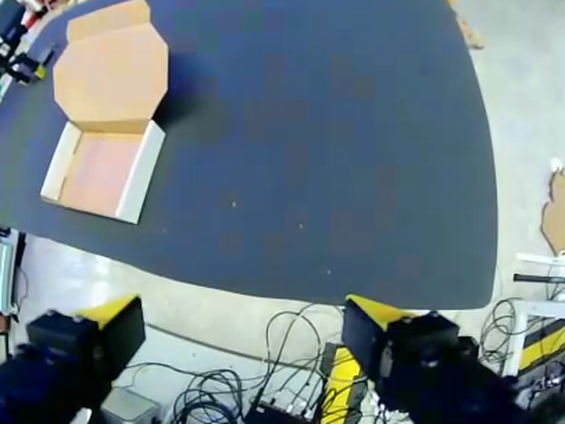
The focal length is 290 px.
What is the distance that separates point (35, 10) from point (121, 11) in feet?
11.977

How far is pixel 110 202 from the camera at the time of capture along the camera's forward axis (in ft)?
1.250

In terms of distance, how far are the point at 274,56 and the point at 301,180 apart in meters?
0.207

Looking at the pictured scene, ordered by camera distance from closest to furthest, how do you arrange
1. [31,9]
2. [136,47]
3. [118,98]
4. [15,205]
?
[136,47] < [118,98] < [15,205] < [31,9]

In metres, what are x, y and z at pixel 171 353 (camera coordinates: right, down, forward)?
(-0.402, 0.553, 0.963)

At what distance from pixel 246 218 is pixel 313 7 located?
1.263 feet

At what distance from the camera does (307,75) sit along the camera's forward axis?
1.267ft

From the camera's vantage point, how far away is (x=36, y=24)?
73.65 inches

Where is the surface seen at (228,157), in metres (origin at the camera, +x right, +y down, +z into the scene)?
(-0.071, -0.071, 0.373)

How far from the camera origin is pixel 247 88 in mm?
394

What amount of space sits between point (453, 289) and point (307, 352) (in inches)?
31.69

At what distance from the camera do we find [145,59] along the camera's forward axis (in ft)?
1.038

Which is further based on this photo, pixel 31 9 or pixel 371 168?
pixel 31 9

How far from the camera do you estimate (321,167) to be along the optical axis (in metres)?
0.354

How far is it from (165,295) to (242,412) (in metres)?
0.566

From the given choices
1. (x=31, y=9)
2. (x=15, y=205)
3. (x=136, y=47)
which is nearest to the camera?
(x=136, y=47)

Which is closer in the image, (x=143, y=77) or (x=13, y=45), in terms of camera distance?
(x=143, y=77)

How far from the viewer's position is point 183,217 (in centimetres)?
36.3

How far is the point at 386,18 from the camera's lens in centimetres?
39.6

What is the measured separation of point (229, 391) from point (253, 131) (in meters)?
0.929

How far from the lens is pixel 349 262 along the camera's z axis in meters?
0.326

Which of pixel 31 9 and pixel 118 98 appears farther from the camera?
pixel 31 9

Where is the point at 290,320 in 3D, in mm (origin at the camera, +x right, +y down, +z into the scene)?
(39, 397, 1019)
